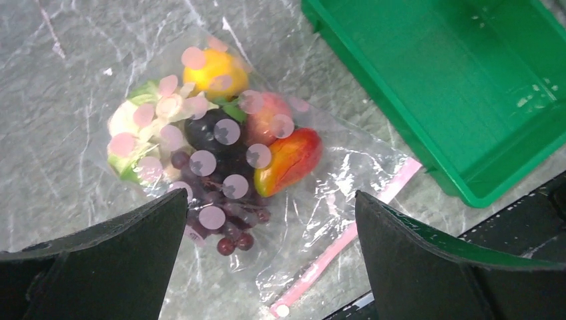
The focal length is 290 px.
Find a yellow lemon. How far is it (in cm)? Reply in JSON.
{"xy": [221, 79], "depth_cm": 30.6}
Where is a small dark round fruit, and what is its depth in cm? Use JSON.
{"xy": [225, 247], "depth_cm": 31.2}
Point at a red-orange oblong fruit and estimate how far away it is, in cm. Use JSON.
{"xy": [298, 149], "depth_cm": 32.1}
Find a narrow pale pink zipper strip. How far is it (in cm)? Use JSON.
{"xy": [279, 307], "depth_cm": 36.7}
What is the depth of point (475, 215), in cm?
39.3
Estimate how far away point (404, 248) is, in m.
0.089
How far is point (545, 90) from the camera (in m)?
0.417
